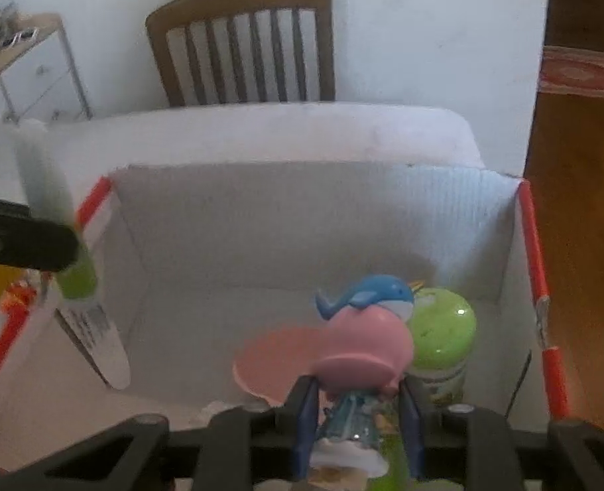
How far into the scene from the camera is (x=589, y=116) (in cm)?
193.4

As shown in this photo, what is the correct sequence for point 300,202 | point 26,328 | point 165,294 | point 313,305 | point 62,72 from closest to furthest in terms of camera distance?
point 26,328 < point 300,202 < point 313,305 < point 165,294 < point 62,72

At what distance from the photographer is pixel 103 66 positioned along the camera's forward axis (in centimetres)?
128.4

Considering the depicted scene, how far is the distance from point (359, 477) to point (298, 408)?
1.53 inches

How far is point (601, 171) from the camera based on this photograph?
5.362 ft

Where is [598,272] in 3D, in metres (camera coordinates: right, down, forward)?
(0.883, 0.072, 1.286)

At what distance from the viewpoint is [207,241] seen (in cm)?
35.3

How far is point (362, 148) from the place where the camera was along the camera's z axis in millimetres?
506

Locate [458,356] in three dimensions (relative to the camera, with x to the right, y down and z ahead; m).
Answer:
(0.075, 0.053, 0.225)

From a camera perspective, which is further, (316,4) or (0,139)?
(316,4)

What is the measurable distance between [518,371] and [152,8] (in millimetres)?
1261

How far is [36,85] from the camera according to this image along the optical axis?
3.691 feet

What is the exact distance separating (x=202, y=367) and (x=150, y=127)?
1.259 ft

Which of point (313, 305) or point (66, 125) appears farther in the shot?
point (66, 125)

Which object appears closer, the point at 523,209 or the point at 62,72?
the point at 523,209

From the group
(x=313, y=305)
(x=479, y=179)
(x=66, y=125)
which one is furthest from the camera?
(x=66, y=125)

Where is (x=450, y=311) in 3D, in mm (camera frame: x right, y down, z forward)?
(73, 32, 233)

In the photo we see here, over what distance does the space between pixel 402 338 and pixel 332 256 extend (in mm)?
205

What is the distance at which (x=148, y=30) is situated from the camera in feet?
3.54

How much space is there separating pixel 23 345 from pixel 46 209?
115mm

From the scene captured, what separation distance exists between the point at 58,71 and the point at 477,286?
4.302ft

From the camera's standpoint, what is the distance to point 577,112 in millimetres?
1970

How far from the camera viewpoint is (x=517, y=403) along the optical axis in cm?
23.3
